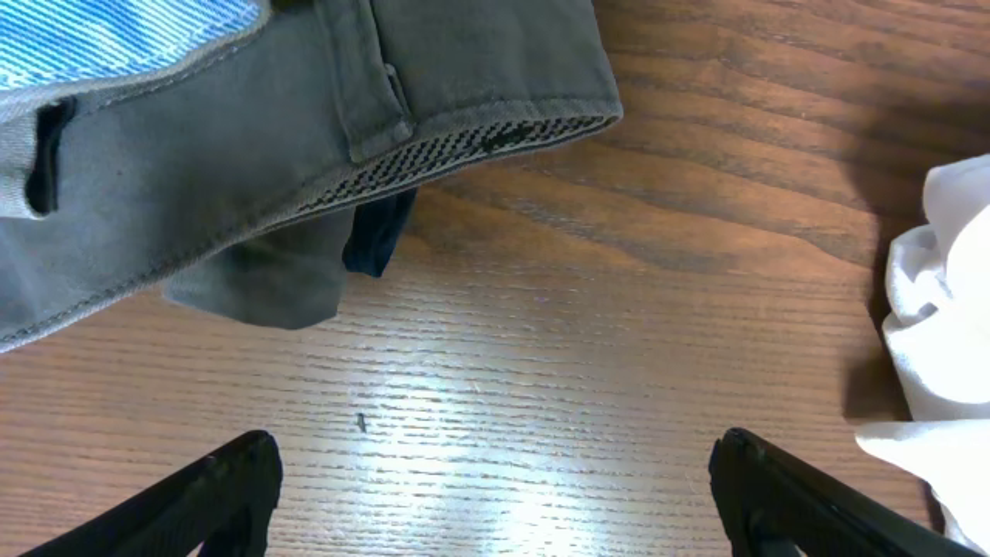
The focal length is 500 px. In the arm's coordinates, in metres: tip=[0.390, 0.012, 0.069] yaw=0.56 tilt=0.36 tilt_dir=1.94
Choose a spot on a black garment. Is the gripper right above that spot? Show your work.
Black garment: at (379, 215)
Spot straight below the gripper: (479, 352)
Gap right in the image ≈ -0.027 m
Gap up in the image ≈ 0.045 m
Image right, in the arm's axes = (cos(yaw), sin(yaw)) = (cos(0.56), sin(0.56)) = (0.847, 0.531)
Image up, in the arm's axes = (-sin(yaw), cos(yaw)) = (-0.531, 0.847)
Move = gap right * image right + gap up * image up = -0.027 * (0.847, 0.531) + 0.045 * (-0.531, 0.847) = (-0.047, 0.024) m
Target = tip + move = (0.390, 0.012) + (-0.047, 0.024) = (0.343, 0.036) m
Distance to move = sqrt((-0.047)^2 + 0.024^2) = 0.053 m
Lined up (within 0.02 m)? 0.053 >= 0.02, so no
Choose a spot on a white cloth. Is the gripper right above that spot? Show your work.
White cloth: at (936, 333)
Spot straight below the gripper: (479, 352)
Gap right in the image ≈ 0.155 m
Gap up in the image ≈ 0.009 m
Image right, in the arm's axes = (cos(yaw), sin(yaw)) = (cos(0.56), sin(0.56)) = (0.847, 0.531)
Image up, in the arm's axes = (-sin(yaw), cos(yaw)) = (-0.531, 0.847)
Move = gap right * image right + gap up * image up = 0.155 * (0.847, 0.531) + 0.009 * (-0.531, 0.847) = (0.127, 0.090) m
Target = tip + move = (0.390, 0.012) + (0.127, 0.090) = (0.517, 0.102) m
Distance to move = sqrt(0.127^2 + 0.090^2) = 0.156 m
Lined up (within 0.02 m)? 0.156 >= 0.02, so no
